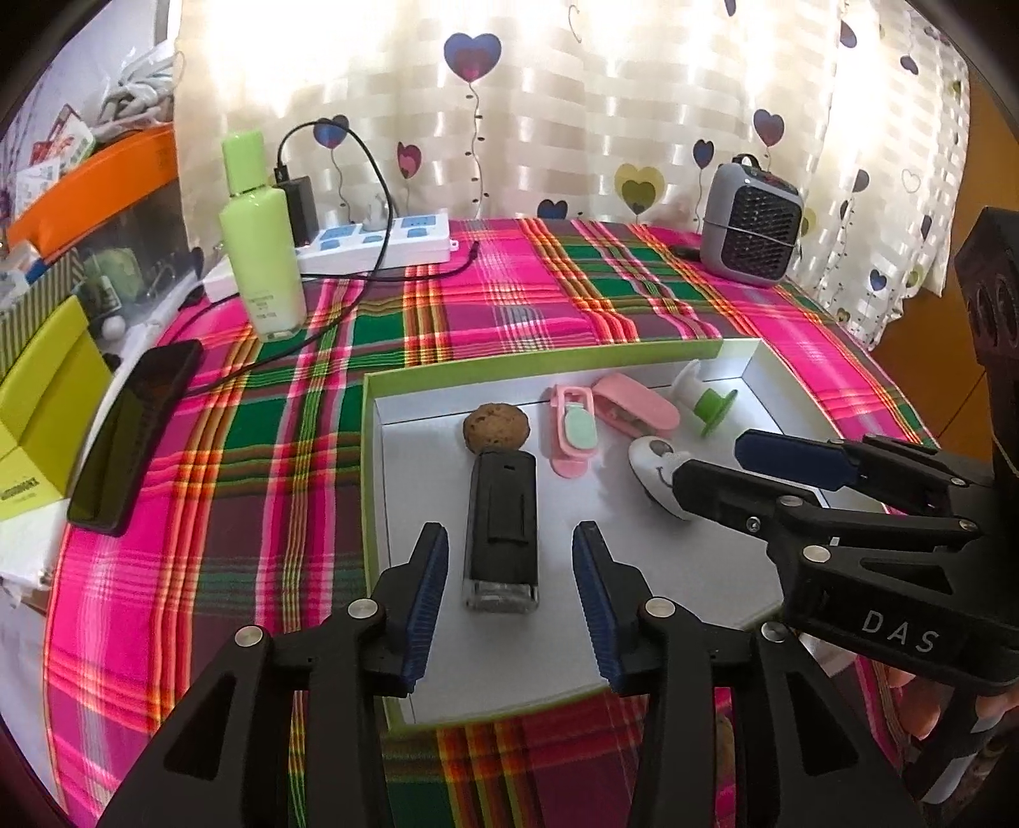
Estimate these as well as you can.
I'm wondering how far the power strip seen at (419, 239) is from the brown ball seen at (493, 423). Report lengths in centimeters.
Just about 22.9 cm.
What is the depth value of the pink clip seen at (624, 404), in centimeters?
Depth: 18.5 cm.
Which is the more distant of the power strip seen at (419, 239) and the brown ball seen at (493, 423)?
I'd go with the power strip.
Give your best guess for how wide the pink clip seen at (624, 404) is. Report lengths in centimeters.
My estimate is 2.6 cm.
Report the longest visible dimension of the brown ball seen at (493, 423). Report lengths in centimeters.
Estimated 2.9 cm.
